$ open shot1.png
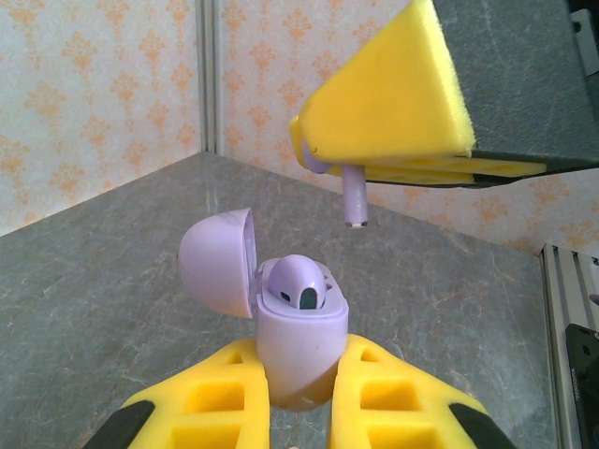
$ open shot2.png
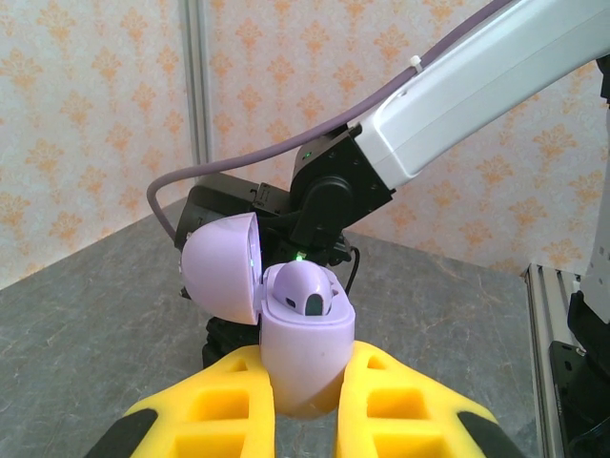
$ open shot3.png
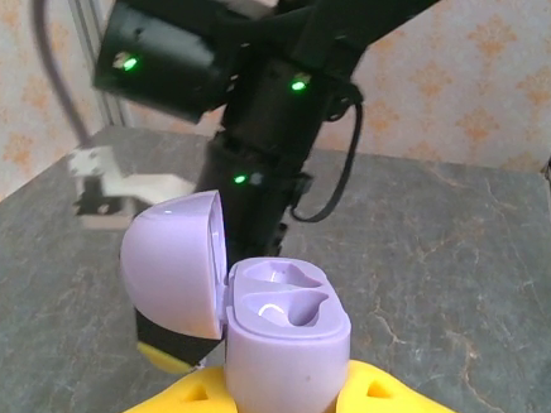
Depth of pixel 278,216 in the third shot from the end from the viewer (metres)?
Somewhere near 0.635 m.
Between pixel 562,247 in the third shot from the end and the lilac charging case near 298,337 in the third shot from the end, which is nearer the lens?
the lilac charging case near 298,337 in the third shot from the end
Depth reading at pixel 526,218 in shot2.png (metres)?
Pixel 526,218 in shot2.png sits about 0.651 m away.
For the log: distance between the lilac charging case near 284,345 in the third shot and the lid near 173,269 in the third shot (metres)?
Straight line: 0.020 m.
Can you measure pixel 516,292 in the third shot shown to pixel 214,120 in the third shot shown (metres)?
I get 0.563 m.
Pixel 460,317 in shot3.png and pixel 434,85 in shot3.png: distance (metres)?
Best guess: 0.365 m.
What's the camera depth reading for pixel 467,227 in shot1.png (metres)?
Depth: 0.693 m.
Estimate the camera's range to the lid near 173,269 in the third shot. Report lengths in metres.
It's about 0.075 m away.
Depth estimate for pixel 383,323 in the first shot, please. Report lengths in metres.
I'd estimate 0.446 m.
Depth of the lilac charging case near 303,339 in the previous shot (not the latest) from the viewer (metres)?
It's about 0.071 m away.
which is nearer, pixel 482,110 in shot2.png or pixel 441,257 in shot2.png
That would be pixel 482,110 in shot2.png.
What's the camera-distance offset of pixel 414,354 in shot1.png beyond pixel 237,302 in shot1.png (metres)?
Pixel 414,354 in shot1.png is farther by 0.337 m.
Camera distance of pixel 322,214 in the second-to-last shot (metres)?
Its depth is about 0.258 m.
